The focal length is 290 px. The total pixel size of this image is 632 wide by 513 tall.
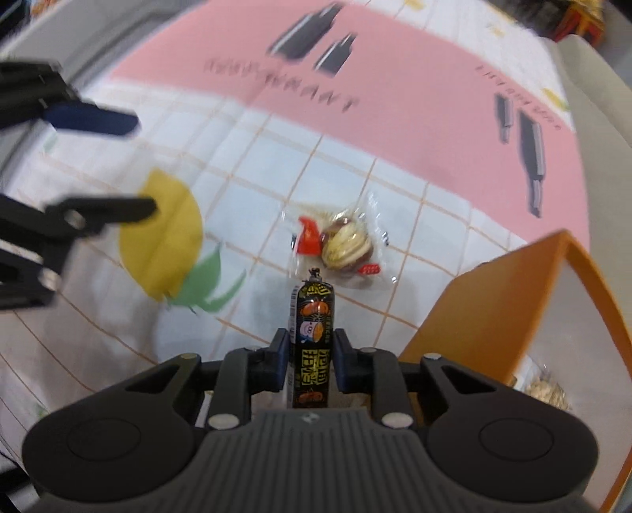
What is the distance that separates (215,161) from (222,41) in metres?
0.183

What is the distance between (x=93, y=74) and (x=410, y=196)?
40.2 cm

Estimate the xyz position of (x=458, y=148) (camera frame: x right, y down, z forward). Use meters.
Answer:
(0.141, -0.114, 0.245)

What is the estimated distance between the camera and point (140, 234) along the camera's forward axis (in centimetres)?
19.5

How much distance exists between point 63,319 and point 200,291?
126 millimetres

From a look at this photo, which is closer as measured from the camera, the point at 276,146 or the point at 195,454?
the point at 195,454

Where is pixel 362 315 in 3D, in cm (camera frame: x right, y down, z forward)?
(3.5, 3.3, 19.8)

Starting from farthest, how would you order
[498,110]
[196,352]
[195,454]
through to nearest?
1. [498,110]
2. [196,352]
3. [195,454]

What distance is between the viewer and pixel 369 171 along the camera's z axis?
0.226 meters

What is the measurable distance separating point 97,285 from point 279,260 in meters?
0.143

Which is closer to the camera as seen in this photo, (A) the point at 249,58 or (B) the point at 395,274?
(B) the point at 395,274

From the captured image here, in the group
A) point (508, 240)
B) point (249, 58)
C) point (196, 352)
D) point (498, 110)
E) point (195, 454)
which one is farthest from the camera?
point (498, 110)

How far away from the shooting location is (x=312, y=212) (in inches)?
8.35

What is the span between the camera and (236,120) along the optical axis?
226mm

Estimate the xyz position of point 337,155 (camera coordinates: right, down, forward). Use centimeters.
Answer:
(2.0, -8.9, 22.7)

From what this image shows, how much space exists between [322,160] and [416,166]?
0.270 feet

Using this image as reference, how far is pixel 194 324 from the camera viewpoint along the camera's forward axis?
0.185m

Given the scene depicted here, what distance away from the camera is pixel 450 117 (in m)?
0.255

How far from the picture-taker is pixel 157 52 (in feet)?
0.820

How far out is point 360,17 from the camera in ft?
0.962

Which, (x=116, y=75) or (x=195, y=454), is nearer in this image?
(x=195, y=454)

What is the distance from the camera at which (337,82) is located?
0.818ft

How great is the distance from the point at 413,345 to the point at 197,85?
0.971 ft
